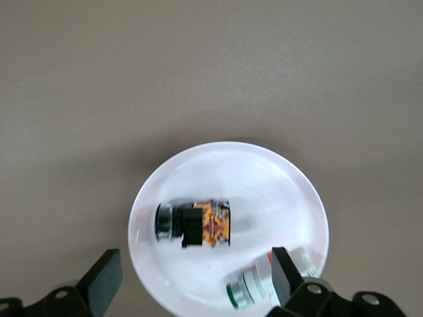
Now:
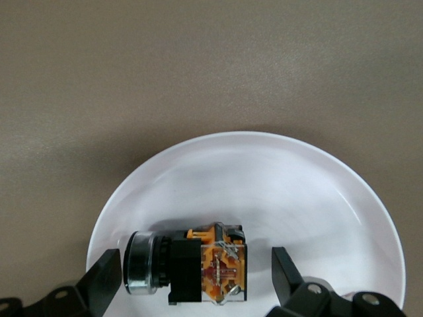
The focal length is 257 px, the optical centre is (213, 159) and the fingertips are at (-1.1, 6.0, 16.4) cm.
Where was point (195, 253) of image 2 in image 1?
[198, 216]
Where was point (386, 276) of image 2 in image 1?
[320, 236]
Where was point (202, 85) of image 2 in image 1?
[204, 110]
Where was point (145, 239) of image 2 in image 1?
[167, 208]
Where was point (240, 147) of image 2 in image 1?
[228, 151]
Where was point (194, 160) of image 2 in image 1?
[198, 158]
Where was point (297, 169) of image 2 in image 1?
[264, 165]
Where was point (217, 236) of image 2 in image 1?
[212, 206]
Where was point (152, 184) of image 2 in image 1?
[170, 174]
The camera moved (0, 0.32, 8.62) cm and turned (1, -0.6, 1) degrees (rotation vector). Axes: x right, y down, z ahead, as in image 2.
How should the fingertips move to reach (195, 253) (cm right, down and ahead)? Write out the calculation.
In image 1: (198, 216)
Lens distortion: small
With the camera's turn undone = (198, 216) rotated by (-1, 0.6, -1) degrees = (202, 221)
Shift in y = 221 - 253 = -32 px
Pixels from centre = 221 - 159 = 62 px
Depth = (focal length * move down - pixels from centre * move ahead) / shift = (257 * 0.32 - 62 * 8.62) / (-32) = (82.24 - 534.44) / (-32) = -452.2 / (-32) = 14.1 cm
Right of the camera = (x - centre x) * depth / focal length = (195 - 213) * 14.1 / 257 = -1.0 cm
Down from the camera = (y - centre y) * depth / focal length = (253 - 159) * 14.1 / 257 = 5.2 cm
From the fingertips = (right, down, depth) - fingertips = (-1.0, 5.2, 14.1) - (-1.1, 6.0, 16.4) = (0.1, -0.8, -2.3) cm
Between the fingers? maybe
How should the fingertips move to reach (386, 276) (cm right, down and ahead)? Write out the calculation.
In image 1: (320, 236)
Lens distortion: small
With the camera's turn undone = (320, 236) rotated by (-1, 0.6, -1) degrees = (325, 239)
Shift in x = 325 - 386 = -61 px
Pixels from centre = 325 - 213 = 112 px
Depth = (focal length * move right - pixels from centre * move ahead) / shift = (257 * 0 - 112 * 8.62) / (-61) = (0 - 965.44) / (-61) = -965.44 / (-61) = 15.8 cm
Right of the camera: about 10.9 cm
Down from the camera: about 7.3 cm
From the fingertips = (right, down, depth) - fingertips = (10.9, 7.3, 15.8) - (-1.1, 6.0, 16.4) = (12.0, 1.3, -0.6) cm
Between the fingers? no
